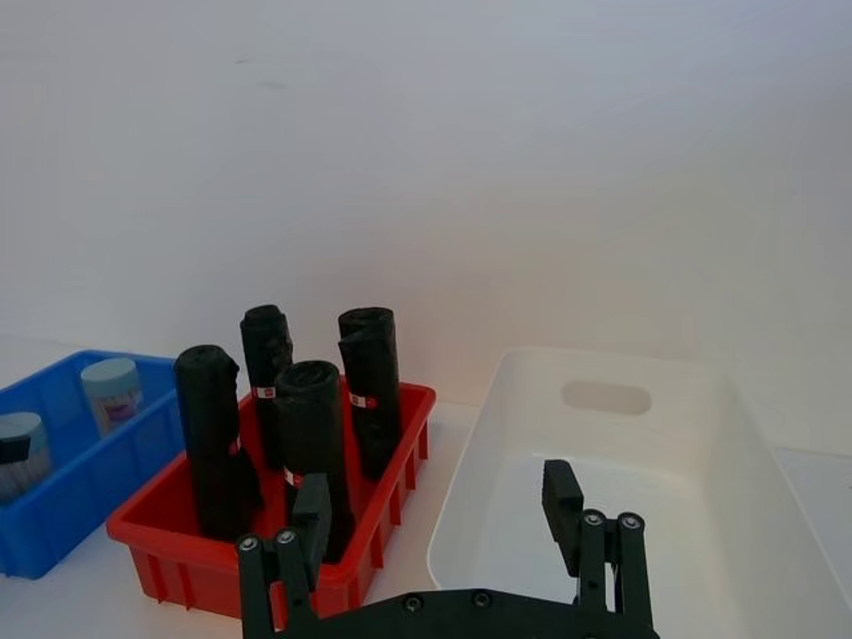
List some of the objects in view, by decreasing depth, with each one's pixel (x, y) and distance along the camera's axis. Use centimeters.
- jar with blue lid: [112, 388], 50.8 cm
- black plastic bag roll: [268, 346], 44.6 cm
- black plastic bag roll: [368, 349], 42.4 cm
- blue plastic bin: [91, 475], 42.1 cm
- black plastic bag roll: [225, 483], 39.0 cm
- white plastic bin: [731, 551], 36.7 cm
- red plastic bin: [173, 562], 34.0 cm
- black plastic bag roll: [308, 394], 32.9 cm

